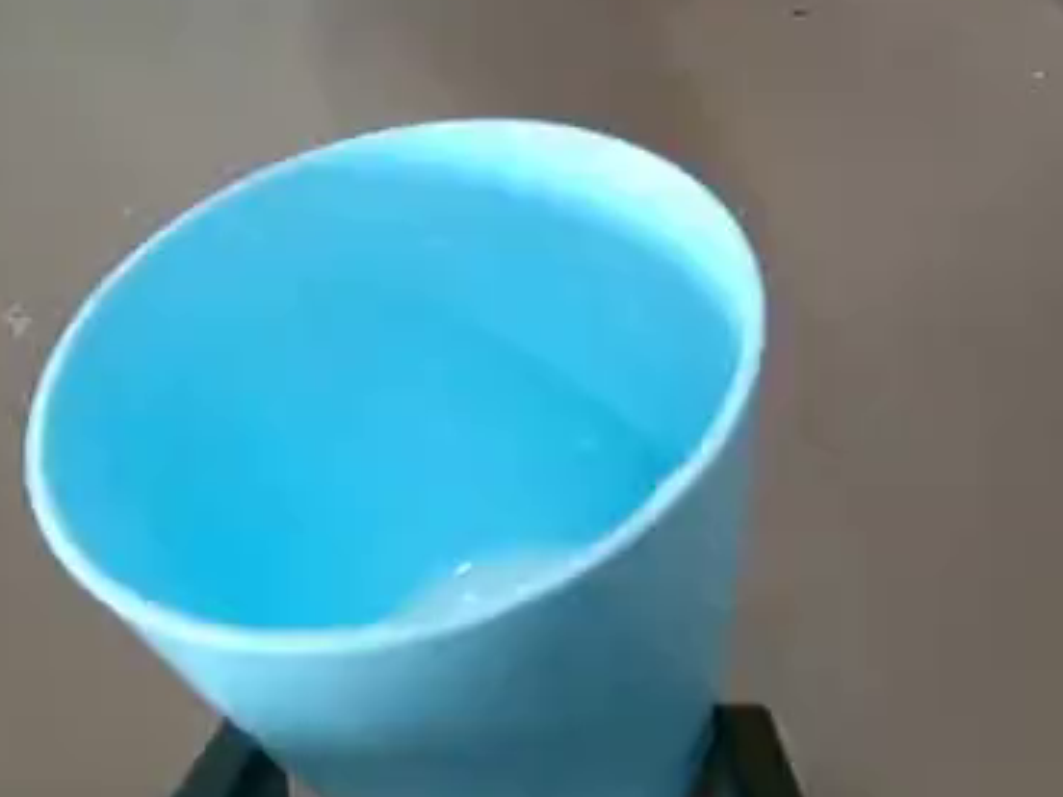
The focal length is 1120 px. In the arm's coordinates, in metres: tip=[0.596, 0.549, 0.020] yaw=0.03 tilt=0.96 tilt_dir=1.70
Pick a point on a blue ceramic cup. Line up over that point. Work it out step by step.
Blue ceramic cup: pixel (480, 492)
Spot straight below the gripper: (522, 786)
Gap right in the picture ≈ 0.002 m
Gap up in the picture ≈ 0.023 m
Picture right, in the arm's axes = (cos(yaw), sin(yaw)) = (cos(0.03), sin(0.03)) = (1.000, 0.030)
Picture up, in the arm's axes = (-sin(yaw), cos(yaw)) = (-0.030, 1.000)
Move = gap right × picture right + gap up × picture up = 0.002 × (1.000, 0.030) + 0.023 × (-0.030, 1.000) = (0.001, 0.023) m
New position = tip + move = (0.596, 0.549) + (0.001, 0.023) = (0.597, 0.572) m
Distance to move = √(0.001² + 0.023²) = 0.023 m
Lined up to begin with (within 0.02 m)? 0.023 ≥ 0.02, so no
